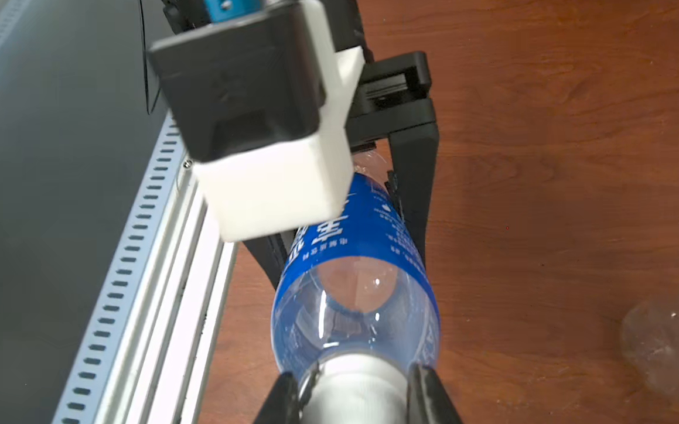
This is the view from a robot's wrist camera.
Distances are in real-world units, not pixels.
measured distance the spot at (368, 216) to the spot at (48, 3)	74.0 cm
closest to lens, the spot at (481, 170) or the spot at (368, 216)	the spot at (368, 216)
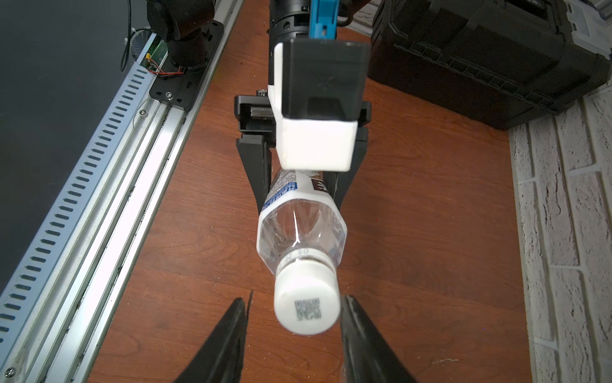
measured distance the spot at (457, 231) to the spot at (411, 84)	30.6 cm
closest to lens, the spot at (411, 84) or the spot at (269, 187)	the spot at (269, 187)
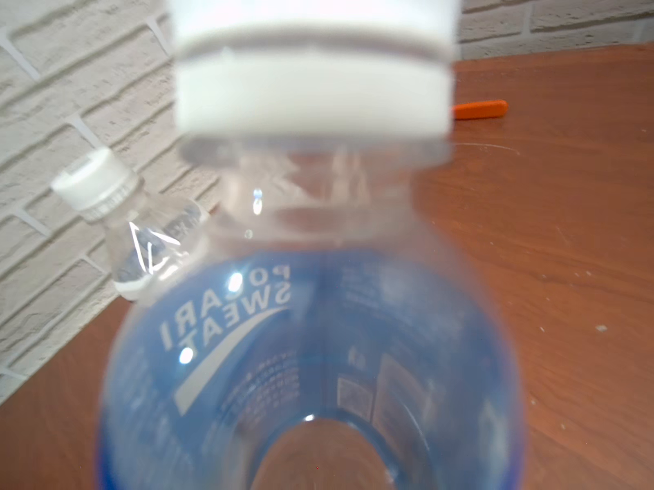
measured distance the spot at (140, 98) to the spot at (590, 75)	70.6 cm
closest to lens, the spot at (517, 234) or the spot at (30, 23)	the spot at (517, 234)
